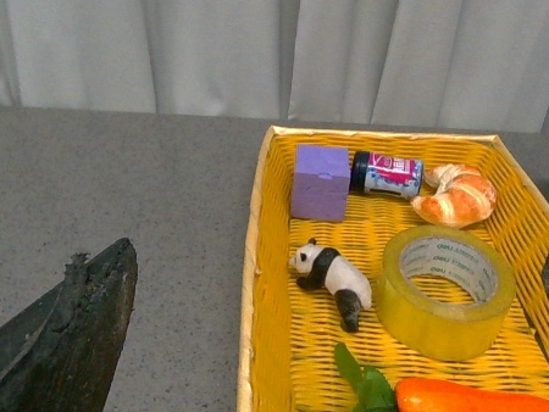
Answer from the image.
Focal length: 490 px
Q: After the wrist spins the camera 180 degrees about its viewing axis, where does the tape appear, right or left?
[A] left
[B] right
A: A
Q: If you covered the right half of this photo with your hand, would most of the tape still be visible?
[A] no
[B] yes
A: A
